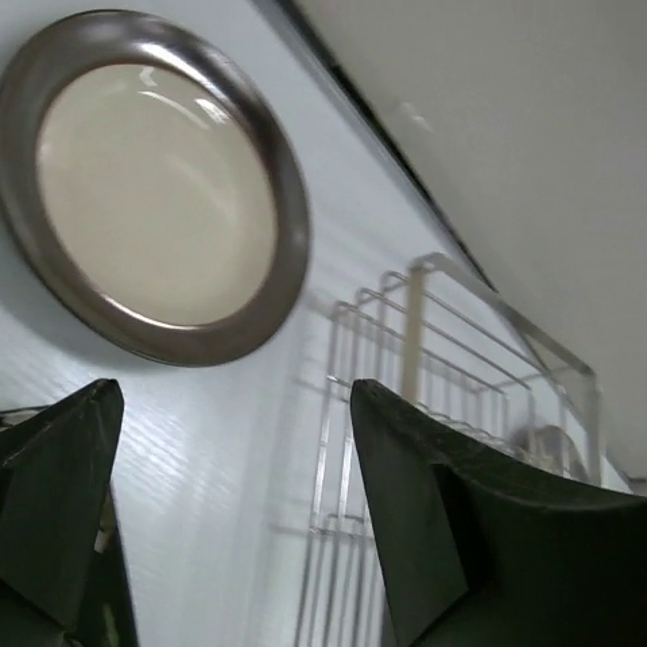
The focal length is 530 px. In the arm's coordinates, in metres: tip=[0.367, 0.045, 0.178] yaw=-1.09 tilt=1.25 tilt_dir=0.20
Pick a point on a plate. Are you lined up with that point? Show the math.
Plate: at (147, 175)
Going straight down, the gripper lands at: (38, 426)
Gap right in the image ≈ 0.052 m
Gap up in the image ≈ 0.165 m
Image right, in the arm's axes = (cos(yaw), sin(yaw)) = (cos(-1.09), sin(-1.09)) = (0.462, -0.887)
Image up, in the arm's axes = (-sin(yaw), cos(yaw)) = (0.887, 0.462)
Move = gap right * image right + gap up * image up = 0.052 * (0.462, -0.887) + 0.165 * (0.887, 0.462) = (0.170, 0.030) m
New position = tip + move = (0.367, 0.045) + (0.170, 0.030) = (0.537, 0.075) m
Length of the move = sqrt(0.170^2 + 0.030^2) = 0.173 m
Lined up (within 0.02 m)? 0.173 >= 0.02, so no
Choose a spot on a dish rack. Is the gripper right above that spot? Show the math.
Dish rack: at (410, 333)
Going straight down, the gripper lands at: (38, 426)
Gap right in the image ≈ 0.188 m
Gap up in the image ≈ 0.060 m
Image right, in the arm's axes = (cos(yaw), sin(yaw)) = (cos(-1.09), sin(-1.09)) = (0.462, -0.887)
Image up, in the arm's axes = (-sin(yaw), cos(yaw)) = (0.887, 0.462)
Move = gap right * image right + gap up * image up = 0.188 * (0.462, -0.887) + 0.060 * (0.887, 0.462) = (0.140, -0.139) m
New position = tip + move = (0.367, 0.045) + (0.140, -0.139) = (0.507, -0.094) m
Length of the move = sqrt(0.140^2 + (-0.139)^2) = 0.197 m
Lined up (within 0.02 m)? 0.197 >= 0.02, so no
